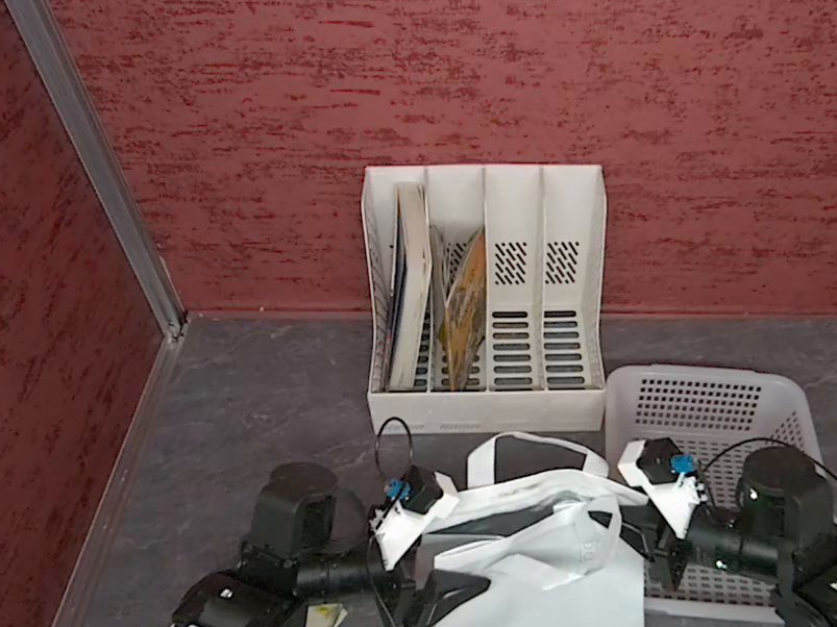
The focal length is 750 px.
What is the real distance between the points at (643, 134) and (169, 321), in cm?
80.7
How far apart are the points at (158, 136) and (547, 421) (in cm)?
65.4
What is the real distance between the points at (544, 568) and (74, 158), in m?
0.827
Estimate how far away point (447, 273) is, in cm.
97.0
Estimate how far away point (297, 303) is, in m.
1.252
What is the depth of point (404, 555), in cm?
66.6
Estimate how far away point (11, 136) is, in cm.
86.7
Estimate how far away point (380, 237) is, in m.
1.109
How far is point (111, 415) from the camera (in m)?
1.089
